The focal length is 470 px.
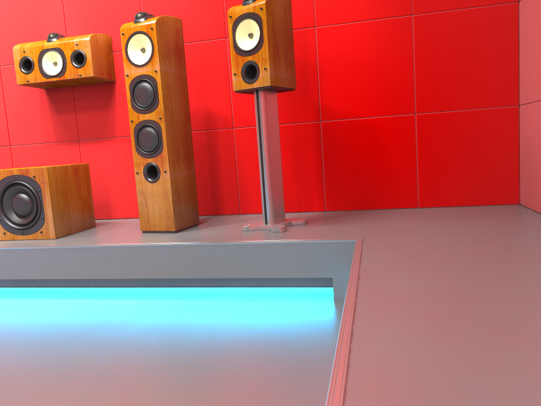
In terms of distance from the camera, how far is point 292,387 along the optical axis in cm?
123

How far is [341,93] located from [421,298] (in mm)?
1636

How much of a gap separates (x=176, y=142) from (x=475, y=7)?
1632mm

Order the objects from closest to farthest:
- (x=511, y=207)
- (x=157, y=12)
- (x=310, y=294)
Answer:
(x=310, y=294) < (x=511, y=207) < (x=157, y=12)

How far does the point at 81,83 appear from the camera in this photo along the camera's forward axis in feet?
9.18

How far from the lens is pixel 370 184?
2.56m

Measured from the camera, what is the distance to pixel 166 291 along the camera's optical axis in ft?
7.16

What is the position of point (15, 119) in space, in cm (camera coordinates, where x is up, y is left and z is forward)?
(53, 162, 298)

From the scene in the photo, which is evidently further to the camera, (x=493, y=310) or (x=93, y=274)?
(x=93, y=274)

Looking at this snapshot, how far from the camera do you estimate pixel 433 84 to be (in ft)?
7.95

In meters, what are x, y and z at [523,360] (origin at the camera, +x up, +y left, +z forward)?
(-0.26, -0.42, 0.78)

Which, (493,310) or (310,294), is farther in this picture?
(310,294)

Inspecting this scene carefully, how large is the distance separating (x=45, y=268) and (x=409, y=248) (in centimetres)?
161

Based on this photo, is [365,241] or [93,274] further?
[93,274]

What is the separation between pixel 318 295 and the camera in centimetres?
197

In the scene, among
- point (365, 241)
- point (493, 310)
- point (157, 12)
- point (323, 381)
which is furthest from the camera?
point (157, 12)

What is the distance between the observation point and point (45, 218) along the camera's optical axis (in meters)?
2.32

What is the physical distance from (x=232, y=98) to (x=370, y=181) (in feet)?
2.96

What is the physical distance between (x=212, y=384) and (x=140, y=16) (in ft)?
5.55

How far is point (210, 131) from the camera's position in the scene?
2.72m

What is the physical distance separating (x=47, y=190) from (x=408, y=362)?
6.64 feet

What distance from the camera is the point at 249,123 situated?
266 cm

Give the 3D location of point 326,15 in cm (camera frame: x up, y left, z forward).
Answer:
(100, -30, 249)
